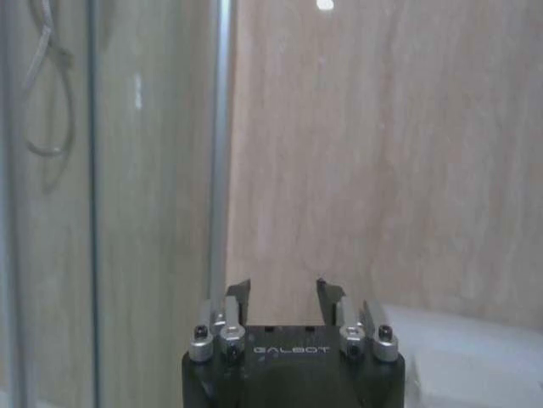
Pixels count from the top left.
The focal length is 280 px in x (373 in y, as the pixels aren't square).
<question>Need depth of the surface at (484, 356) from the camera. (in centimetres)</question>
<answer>It's 45.1 centimetres away.</answer>
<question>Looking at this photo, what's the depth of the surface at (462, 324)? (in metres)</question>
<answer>Depth: 0.548 metres.</answer>
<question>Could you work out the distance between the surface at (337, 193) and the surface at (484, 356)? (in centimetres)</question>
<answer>Roughly 35.3 centimetres in a straight line.</answer>
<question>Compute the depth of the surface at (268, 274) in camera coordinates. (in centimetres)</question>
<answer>Around 70.5 centimetres.</answer>
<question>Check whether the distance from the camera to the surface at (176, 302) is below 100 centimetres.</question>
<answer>Yes</answer>
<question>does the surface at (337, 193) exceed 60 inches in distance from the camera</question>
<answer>No</answer>
